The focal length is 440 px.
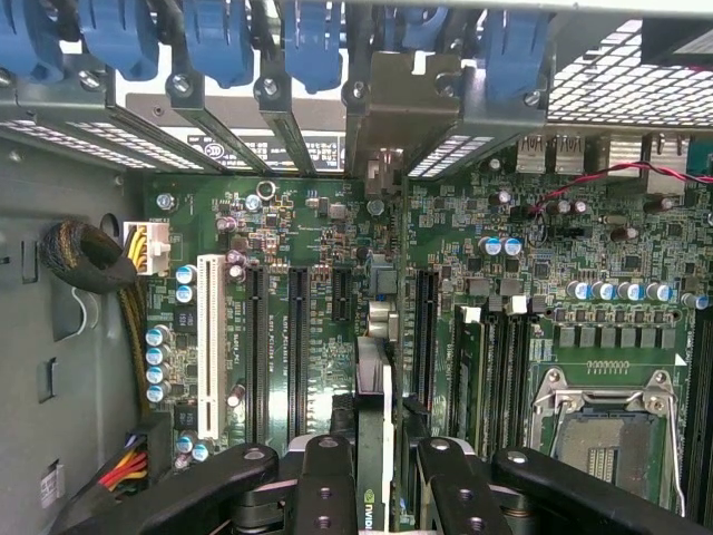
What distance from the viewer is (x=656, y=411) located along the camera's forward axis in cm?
22.3

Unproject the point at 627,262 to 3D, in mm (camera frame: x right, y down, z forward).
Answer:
(136, -5, 217)

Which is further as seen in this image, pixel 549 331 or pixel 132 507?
pixel 549 331

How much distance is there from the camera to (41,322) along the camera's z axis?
151 mm

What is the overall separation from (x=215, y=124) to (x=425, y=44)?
0.06 meters

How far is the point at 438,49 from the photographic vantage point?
0.10 metres

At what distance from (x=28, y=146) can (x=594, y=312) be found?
0.25 meters

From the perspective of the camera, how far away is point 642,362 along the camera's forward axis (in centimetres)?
22.1

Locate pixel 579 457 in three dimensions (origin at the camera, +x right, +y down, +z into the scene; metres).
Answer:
(0.115, 0.095, 0.223)

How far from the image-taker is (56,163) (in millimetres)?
155

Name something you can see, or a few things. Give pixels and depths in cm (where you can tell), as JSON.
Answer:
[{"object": "empty processor socket", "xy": [607, 428], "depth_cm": 22.3}, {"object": "motherboard", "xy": [535, 280], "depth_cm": 21.6}, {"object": "gpu", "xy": [375, 390]}]

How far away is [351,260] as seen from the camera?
0.21m

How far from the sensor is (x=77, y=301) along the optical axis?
6.66 inches

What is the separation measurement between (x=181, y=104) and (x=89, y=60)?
0.02 metres

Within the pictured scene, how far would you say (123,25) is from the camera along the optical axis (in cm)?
8.5

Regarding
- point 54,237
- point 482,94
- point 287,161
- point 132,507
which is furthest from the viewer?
point 287,161

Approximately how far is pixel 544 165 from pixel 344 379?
0.14 metres

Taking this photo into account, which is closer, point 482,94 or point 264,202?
point 482,94
